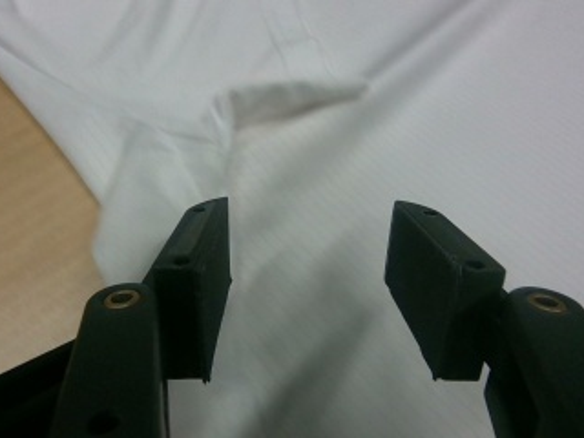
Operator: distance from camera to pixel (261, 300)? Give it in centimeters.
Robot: 11.9 centimeters
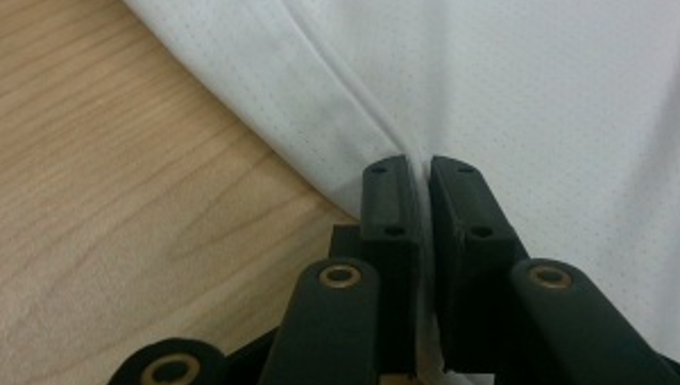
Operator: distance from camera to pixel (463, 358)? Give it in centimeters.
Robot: 7.9 centimeters
